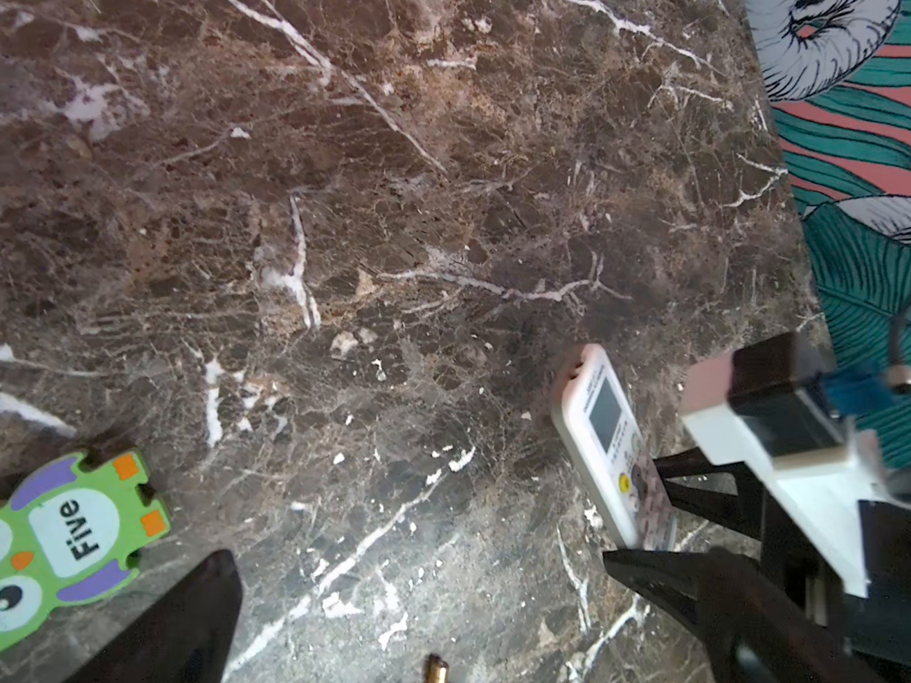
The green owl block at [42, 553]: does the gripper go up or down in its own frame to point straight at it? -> To aim directly at the green owl block at [42, 553], the end effector must shift, in its own frame, down.
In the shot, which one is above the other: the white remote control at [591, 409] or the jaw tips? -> The white remote control at [591, 409] appears above the jaw tips in the shot.
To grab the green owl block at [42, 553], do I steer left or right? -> Hmm, left.
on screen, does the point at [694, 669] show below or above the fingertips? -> In the image, the point at [694, 669] is below the fingertips.
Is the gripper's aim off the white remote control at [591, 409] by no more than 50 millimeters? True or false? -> False.
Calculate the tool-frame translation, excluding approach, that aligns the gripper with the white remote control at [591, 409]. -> It's 61 millimeters right and 50 millimeters down in the gripper's frame.
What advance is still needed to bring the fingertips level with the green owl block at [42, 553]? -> Around 60 millimeters forward.
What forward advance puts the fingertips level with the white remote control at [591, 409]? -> About 113 millimeters.
